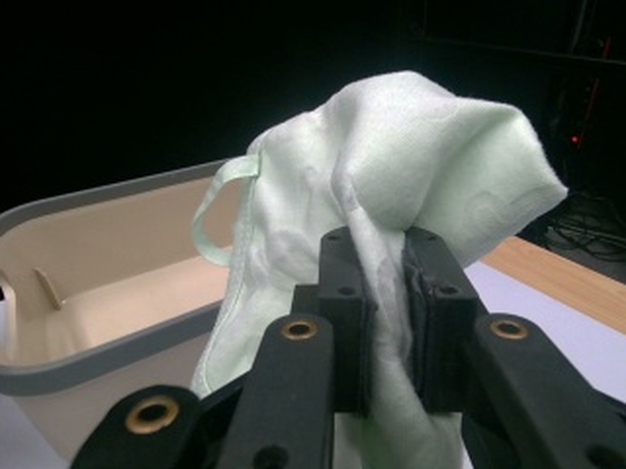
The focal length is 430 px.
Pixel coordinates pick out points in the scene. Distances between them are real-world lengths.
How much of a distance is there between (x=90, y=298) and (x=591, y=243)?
5.940 ft

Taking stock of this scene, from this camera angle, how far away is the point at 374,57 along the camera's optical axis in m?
1.352

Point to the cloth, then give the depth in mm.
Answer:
(398, 176), 92 mm

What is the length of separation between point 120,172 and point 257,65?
17.66 inches

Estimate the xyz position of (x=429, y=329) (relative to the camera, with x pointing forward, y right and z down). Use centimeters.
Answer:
(7.4, 2.1, 1.7)

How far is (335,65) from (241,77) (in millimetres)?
313

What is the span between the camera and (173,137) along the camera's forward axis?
1092mm

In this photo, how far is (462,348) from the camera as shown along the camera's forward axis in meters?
0.072

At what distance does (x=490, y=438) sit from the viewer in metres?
0.063

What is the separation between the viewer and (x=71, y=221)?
13.80 inches

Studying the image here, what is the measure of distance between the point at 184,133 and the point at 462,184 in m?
1.104

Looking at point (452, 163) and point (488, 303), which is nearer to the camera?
point (452, 163)

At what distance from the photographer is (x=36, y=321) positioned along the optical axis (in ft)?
1.105

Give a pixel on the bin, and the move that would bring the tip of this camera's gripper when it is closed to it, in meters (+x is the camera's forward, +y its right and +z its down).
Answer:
[16,294], offset (0.196, -0.222, 0.035)

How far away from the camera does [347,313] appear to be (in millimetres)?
73

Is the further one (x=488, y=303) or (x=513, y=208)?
(x=488, y=303)

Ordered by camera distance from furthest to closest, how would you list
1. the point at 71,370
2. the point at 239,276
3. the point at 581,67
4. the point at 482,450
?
1. the point at 581,67
2. the point at 71,370
3. the point at 239,276
4. the point at 482,450

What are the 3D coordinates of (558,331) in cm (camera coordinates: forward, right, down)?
(31.6, 19.0, 7.5)

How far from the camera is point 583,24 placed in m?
1.581
